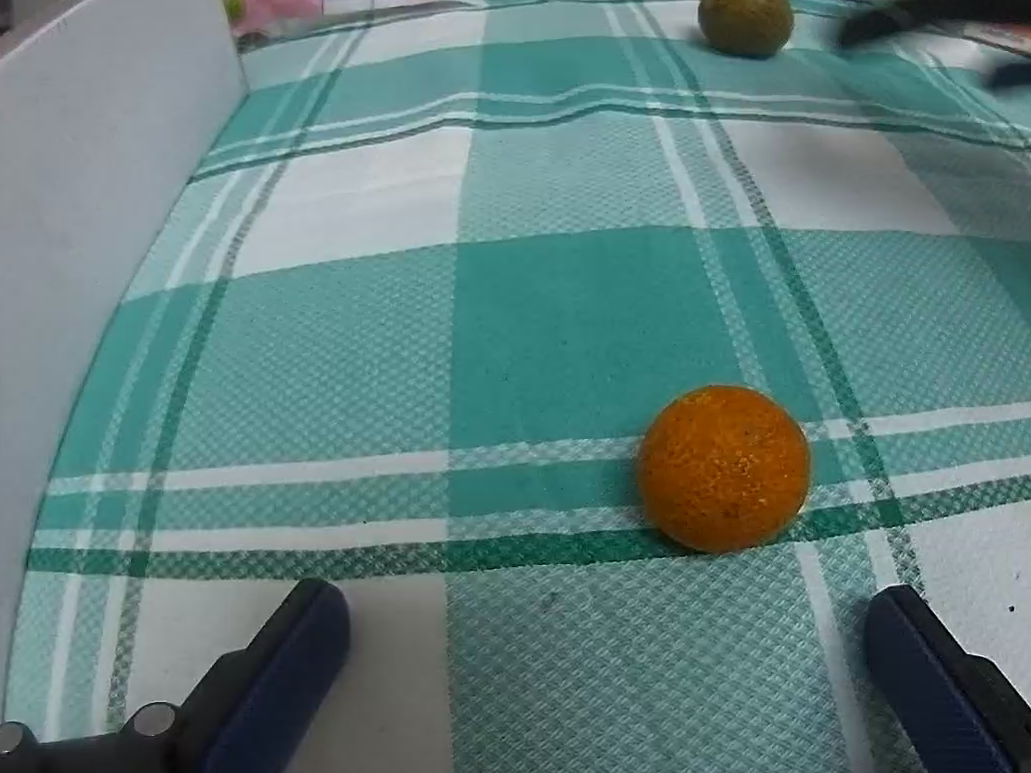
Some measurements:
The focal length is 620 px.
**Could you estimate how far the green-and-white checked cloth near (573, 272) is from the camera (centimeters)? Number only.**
16.6

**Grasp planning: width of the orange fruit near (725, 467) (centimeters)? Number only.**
3.2

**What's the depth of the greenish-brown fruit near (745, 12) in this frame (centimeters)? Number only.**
24.9

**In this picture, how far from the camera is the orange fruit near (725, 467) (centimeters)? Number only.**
10.5

